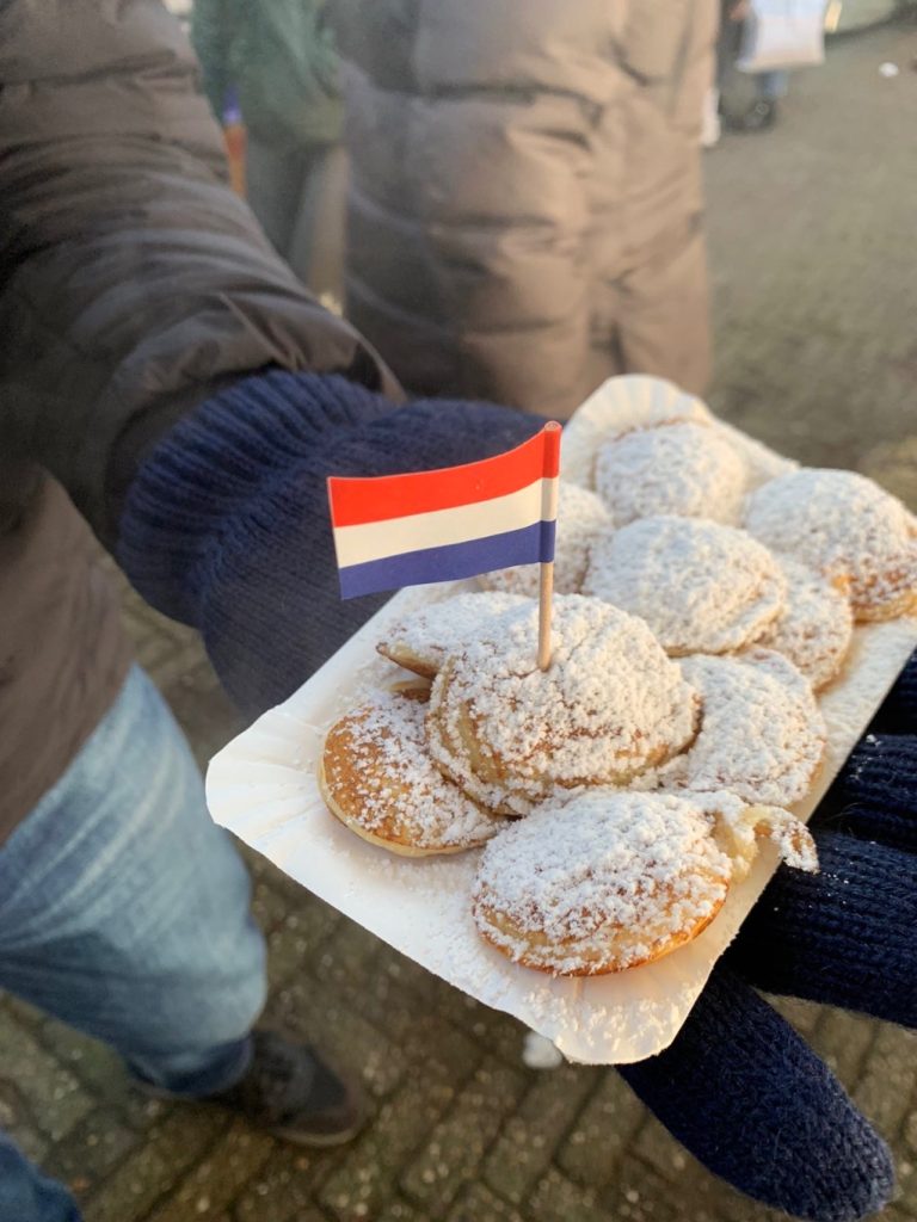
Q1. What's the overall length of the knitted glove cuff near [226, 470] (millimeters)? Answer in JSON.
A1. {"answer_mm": 75}

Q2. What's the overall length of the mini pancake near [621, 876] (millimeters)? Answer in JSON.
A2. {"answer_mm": 69}

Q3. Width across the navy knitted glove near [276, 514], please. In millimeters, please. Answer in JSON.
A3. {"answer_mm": 88}

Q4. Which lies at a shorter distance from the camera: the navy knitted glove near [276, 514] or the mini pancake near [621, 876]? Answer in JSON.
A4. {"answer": "mini pancake"}

